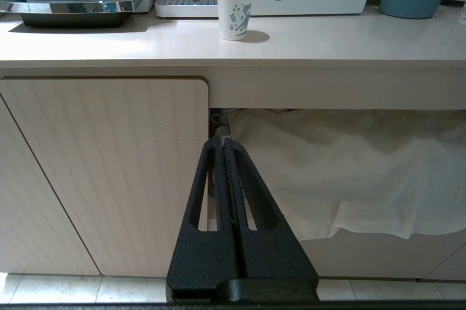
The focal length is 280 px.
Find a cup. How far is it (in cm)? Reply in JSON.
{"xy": [233, 24], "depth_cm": 52.5}
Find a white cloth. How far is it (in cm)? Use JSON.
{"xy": [365, 170], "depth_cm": 78.1}
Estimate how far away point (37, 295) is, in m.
1.05
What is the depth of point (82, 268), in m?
1.03
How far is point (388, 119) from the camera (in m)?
0.82
